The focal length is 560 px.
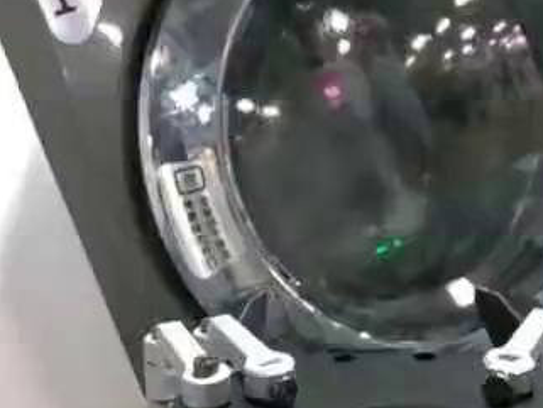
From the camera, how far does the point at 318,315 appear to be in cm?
53.6

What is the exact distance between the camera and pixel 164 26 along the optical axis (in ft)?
1.630

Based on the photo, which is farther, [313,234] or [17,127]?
[17,127]

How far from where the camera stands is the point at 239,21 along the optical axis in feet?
1.689

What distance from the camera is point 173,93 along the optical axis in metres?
0.504

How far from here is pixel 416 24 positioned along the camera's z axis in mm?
585

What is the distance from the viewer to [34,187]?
1.179 meters

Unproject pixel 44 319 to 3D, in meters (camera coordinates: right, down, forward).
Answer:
(-0.442, 0.226, 1.190)

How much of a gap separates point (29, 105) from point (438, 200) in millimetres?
416

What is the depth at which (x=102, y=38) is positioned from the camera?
0.498 metres

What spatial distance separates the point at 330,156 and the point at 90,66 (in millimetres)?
244

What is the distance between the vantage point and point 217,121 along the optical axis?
513mm

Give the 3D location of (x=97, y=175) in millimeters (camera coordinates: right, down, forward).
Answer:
(-148, -26, 507)

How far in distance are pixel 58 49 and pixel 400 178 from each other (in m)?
0.353

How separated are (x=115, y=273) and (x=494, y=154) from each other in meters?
0.413

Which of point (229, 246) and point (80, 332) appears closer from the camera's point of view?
point (229, 246)

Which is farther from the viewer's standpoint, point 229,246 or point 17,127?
point 17,127

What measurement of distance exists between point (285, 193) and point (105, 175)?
0.569 ft

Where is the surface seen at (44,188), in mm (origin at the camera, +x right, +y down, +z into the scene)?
(-446, -33, 1182)

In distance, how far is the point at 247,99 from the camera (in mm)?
568

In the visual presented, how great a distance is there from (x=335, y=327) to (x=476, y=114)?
28.2 centimetres
